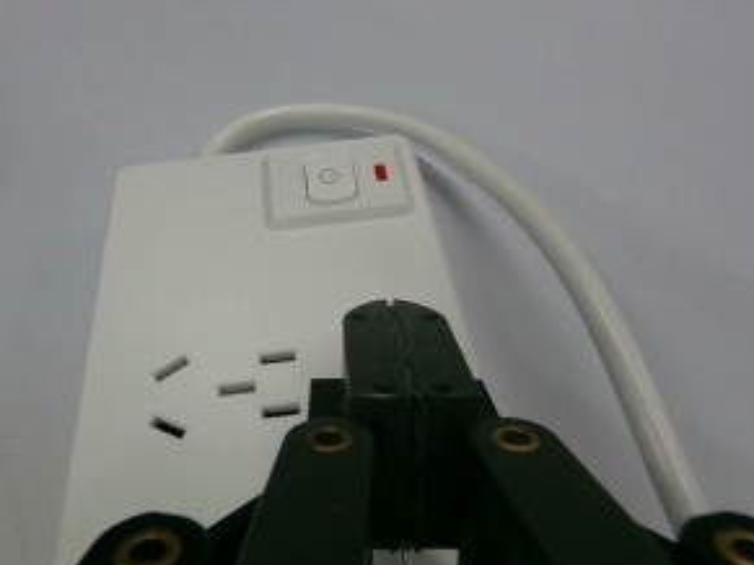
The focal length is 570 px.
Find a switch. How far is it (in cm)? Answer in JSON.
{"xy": [327, 167], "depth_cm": 15.1}
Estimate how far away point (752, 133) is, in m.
0.192
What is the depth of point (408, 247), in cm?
13.7
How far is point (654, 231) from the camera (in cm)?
16.9
